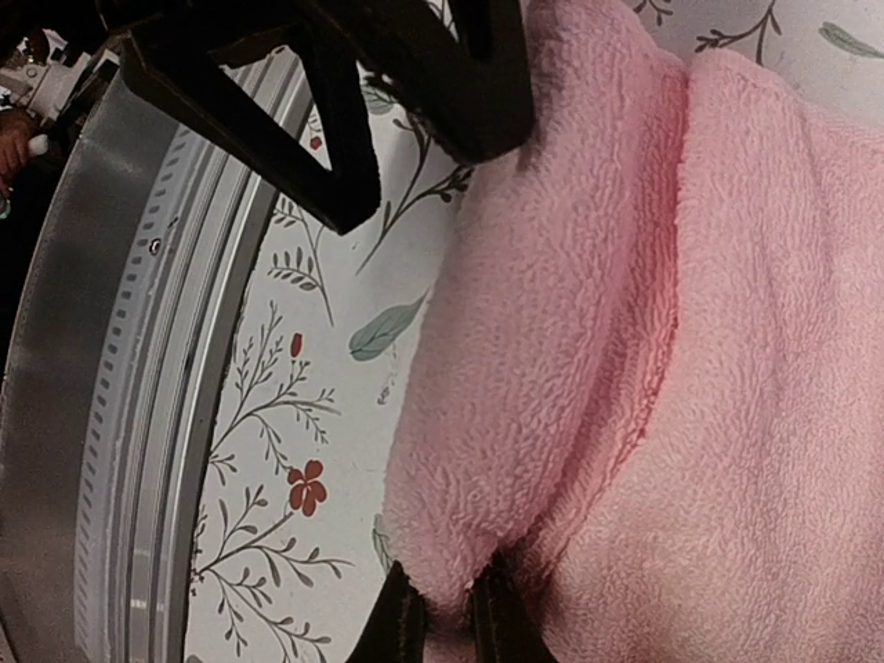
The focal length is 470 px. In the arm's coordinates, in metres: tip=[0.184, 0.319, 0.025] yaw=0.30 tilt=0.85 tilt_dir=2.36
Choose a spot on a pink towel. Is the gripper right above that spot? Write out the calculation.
Pink towel: at (663, 346)
Spot straight below the gripper: (450, 570)
Offset right in the picture ≈ 0.047 m
Offset up in the picture ≈ 0.045 m
Picture right, in the arm's axes = (cos(yaw), sin(yaw)) = (cos(0.30), sin(0.30)) = (0.955, 0.296)
Picture up, in the arm's axes = (-sin(yaw), cos(yaw)) = (-0.296, 0.955)
Move = offset right * picture right + offset up * picture up = 0.047 * (0.955, 0.296) + 0.045 * (-0.296, 0.955) = (0.032, 0.057) m
Goal = tip + move = (0.184, 0.319) + (0.032, 0.057) = (0.216, 0.376) m
Length of the move = sqrt(0.032^2 + 0.057^2) = 0.065 m
Lined up (within 0.02 m)? 0.065 >= 0.02, so no
